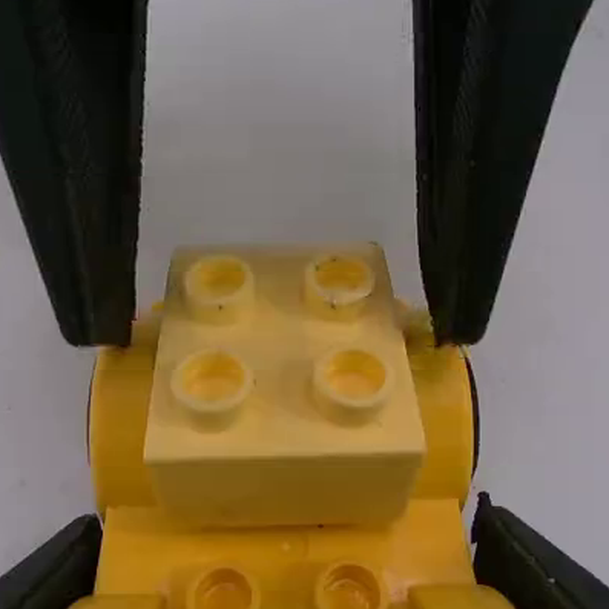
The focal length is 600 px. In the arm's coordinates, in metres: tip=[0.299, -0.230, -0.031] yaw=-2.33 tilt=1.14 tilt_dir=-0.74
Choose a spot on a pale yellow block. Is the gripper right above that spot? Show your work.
Pale yellow block: at (284, 398)
Where the gripper would land: (291, 543)
Gap right in the picture ~ 0.001 m
Gap up in the picture ~ 0.005 m
Picture right, in the arm's axes = (cos(yaw), sin(yaw)) = (cos(-2.33), sin(-2.33)) = (-0.688, -0.725)
Picture up, in the arm's axes = (-sin(yaw), cos(yaw)) = (0.725, -0.688)
Move = gap right * picture right + gap up * picture up = 0.001 * (-0.688, -0.725) + 0.005 * (0.725, -0.688) = (0.003, -0.004) m
Target = tip + move = (0.299, -0.230) + (0.003, -0.004) = (0.302, -0.234) m
Distance to move = sqrt(0.003**2 + (-0.004)**2) = 0.005 m
Lined up (within 0.02 m)? 0.005 < 0.02, so yes
